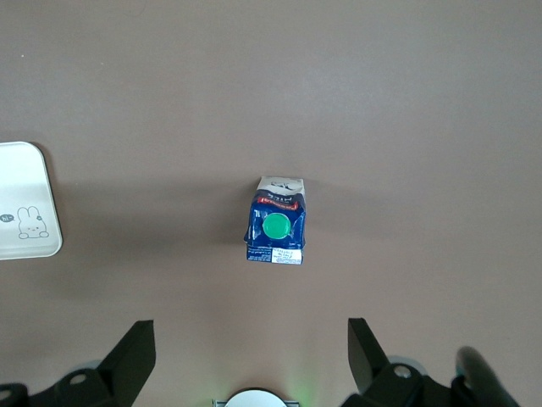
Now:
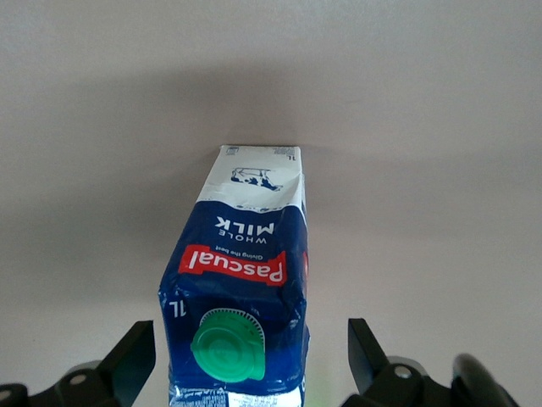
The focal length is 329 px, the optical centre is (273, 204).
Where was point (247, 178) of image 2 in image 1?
[278, 185]
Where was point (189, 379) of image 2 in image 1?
[258, 242]
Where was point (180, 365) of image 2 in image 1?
[256, 235]
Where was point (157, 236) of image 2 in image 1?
[217, 227]
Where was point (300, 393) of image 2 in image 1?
[301, 254]
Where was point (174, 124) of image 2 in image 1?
[238, 163]
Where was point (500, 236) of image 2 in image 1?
[416, 239]
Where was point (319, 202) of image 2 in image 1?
[312, 211]
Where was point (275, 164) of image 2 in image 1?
[291, 182]
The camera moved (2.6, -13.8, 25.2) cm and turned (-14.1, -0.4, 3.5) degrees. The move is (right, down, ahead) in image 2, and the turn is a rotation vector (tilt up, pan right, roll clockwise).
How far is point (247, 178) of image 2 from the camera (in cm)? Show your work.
In image 1: (278, 185)
Lens distortion: small
With the camera's turn undone = (278, 185) rotated by (14.1, 0.4, -3.5) degrees = (277, 101)
Shift in y = 101 − 178 = -77 px
Pixels from centre = 101 − 204 = -103 px
Depth = (focal length × move down − pixels from centre × move ahead) / shift = (329 × (-13.8) − (-103) × 25.2) / (-77) = (-4540.2 − (-2595.6)) / (-77) = -1944.6 / (-77) = 25.3 cm
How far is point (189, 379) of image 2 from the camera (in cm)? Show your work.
In image 1: (258, 242)
Lens distortion: small
With the camera's turn undone = (258, 242) rotated by (14.1, 0.4, -3.5) degrees = (260, 161)
Shift in y = 161 − 379 = -218 px
Pixels from centre = 161 − 204 = -43 px
Depth = (focal length × move down − pixels from centre × move ahead) / shift = (329 × (-13.8) − (-43) × 25.2) / (-218) = (-4540.2 − (-1083.6)) / (-218) = -3456.6 / (-218) = 15.9 cm
